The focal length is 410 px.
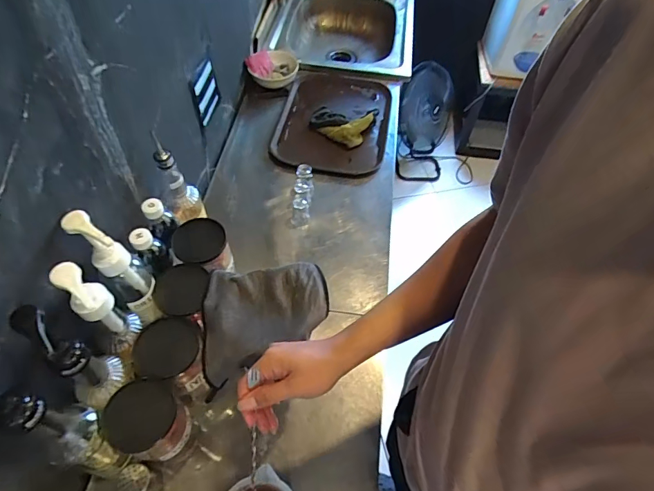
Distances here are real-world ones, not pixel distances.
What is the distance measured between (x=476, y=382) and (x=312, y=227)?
67.4 centimetres

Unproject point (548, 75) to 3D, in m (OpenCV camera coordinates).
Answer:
(0.148, -0.114, 0.276)

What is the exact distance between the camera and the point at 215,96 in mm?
961

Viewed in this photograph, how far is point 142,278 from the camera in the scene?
2.123 feet

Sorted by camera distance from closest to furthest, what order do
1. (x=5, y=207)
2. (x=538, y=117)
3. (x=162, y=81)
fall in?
(x=538, y=117) < (x=5, y=207) < (x=162, y=81)

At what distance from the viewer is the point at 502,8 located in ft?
5.655

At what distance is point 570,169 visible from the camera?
24.9cm

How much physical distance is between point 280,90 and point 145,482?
0.999m

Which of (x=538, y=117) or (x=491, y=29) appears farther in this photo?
(x=491, y=29)

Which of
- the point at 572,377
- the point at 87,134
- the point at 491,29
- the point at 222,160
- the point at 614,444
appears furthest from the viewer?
the point at 491,29

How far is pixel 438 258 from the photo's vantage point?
19.77 inches

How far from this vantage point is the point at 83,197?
56.6cm

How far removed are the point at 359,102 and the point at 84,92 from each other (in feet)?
2.668

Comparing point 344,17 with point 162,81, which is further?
point 344,17

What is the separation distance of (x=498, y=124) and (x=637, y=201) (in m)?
2.159

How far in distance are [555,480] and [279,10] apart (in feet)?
4.859

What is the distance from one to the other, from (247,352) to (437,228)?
162.9 centimetres

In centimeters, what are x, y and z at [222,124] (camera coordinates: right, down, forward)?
(-26.2, -30.6, 104.0)

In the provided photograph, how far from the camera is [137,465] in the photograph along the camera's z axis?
62.1 cm

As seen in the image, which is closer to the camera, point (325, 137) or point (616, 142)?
point (616, 142)

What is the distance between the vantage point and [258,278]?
0.624 meters

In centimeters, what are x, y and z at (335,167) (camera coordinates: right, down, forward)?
(2.2, -19.8, 104.0)

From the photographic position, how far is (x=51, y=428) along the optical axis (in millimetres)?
483
